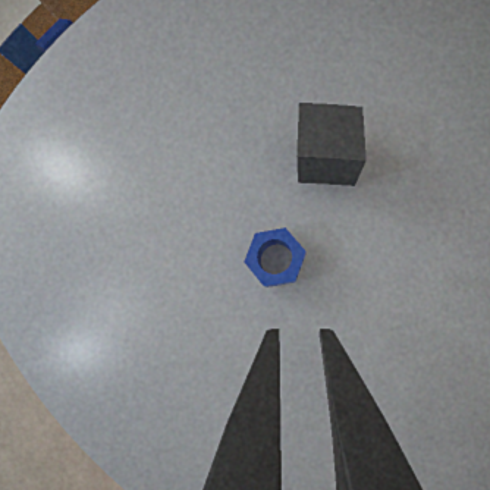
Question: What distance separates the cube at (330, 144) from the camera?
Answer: 15.2 cm

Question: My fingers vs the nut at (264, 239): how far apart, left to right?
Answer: left 1.6 cm

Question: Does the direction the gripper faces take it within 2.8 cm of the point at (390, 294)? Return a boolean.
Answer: false

